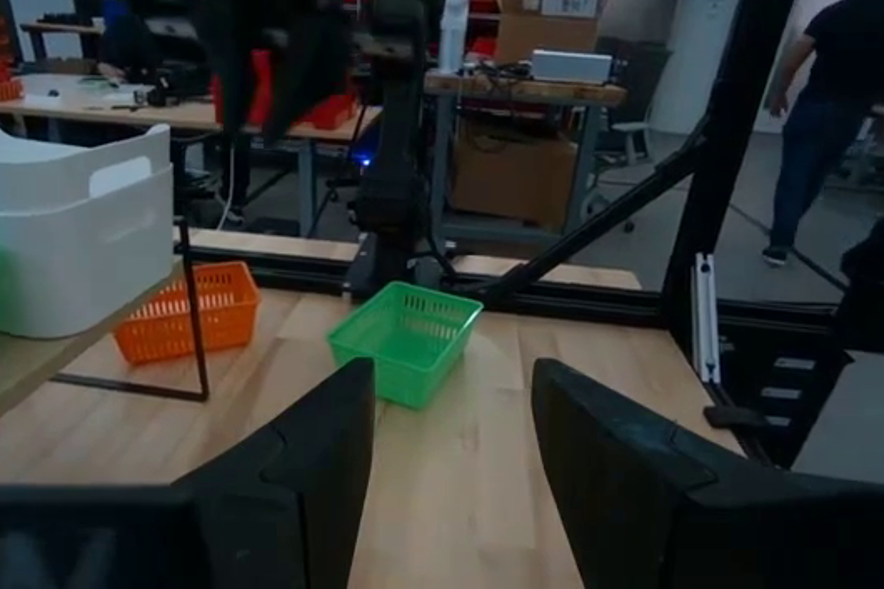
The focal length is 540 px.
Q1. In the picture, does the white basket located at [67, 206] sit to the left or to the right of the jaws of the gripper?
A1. left

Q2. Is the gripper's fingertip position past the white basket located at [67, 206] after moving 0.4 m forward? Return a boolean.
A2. true

